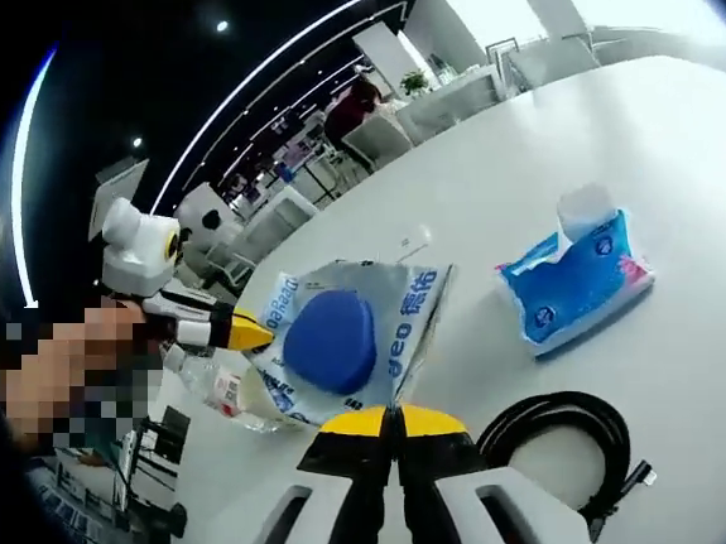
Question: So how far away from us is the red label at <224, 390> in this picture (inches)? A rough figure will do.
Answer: 11

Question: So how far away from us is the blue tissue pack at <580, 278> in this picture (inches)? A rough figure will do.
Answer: 6

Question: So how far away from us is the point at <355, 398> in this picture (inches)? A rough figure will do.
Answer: 6

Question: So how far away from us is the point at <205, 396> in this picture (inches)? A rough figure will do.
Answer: 11

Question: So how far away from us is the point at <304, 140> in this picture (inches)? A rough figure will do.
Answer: 145

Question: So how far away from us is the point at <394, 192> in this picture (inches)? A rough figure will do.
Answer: 26

